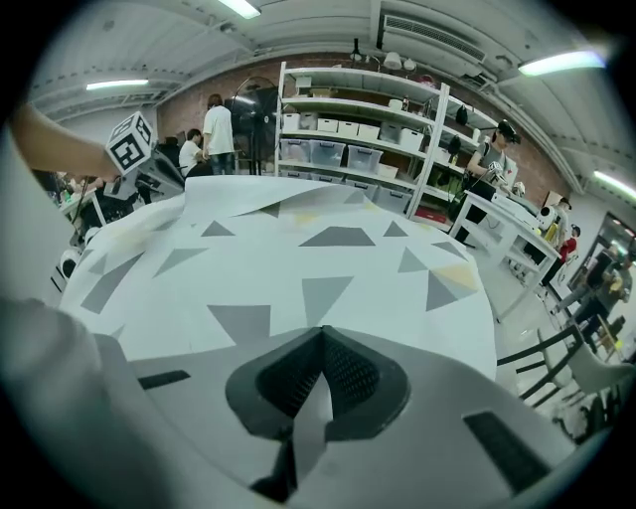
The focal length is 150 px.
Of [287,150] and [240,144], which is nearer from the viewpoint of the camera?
[287,150]

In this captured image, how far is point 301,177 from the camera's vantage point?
2011 mm

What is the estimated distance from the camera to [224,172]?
187.0 cm

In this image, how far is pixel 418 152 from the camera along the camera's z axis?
1439 millimetres

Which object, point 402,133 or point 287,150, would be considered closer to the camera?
point 402,133

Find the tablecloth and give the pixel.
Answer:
(299, 259)

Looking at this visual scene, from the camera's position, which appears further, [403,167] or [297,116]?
[403,167]

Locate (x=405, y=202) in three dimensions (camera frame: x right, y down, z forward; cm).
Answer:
(120.6, -71.7, 181.6)

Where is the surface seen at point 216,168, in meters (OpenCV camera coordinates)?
(-1.454, -1.247, 1.757)

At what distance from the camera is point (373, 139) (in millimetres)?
1523

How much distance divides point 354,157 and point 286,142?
92.7cm

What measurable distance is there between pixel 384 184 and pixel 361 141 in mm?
645

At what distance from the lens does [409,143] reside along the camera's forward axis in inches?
55.97

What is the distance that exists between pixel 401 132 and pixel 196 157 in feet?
10.051

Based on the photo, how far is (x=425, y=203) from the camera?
2.203 m

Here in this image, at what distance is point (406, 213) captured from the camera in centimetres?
191.2

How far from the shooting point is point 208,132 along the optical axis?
1374 millimetres

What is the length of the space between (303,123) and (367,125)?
0.827 meters
